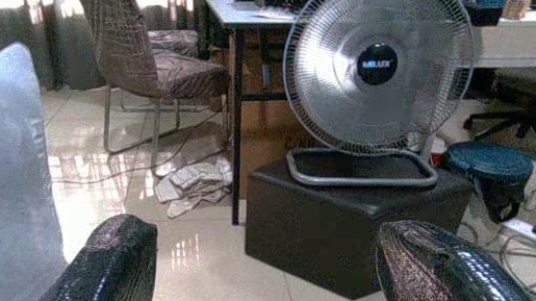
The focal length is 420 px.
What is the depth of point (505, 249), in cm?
127.4
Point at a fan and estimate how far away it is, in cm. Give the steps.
Location: (380, 44)
Opposite edges: (284, 73), (469, 76)
Span in pixels = sqrt((469 - 284)**2 + (76 - 73)**2) = 185 px
True span ~ 41.8 cm
Distance = focal length * true span / span in pixels = 420 * 41.8 / 185 = 94.9 cm
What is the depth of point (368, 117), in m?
0.997
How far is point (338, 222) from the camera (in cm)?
100.9
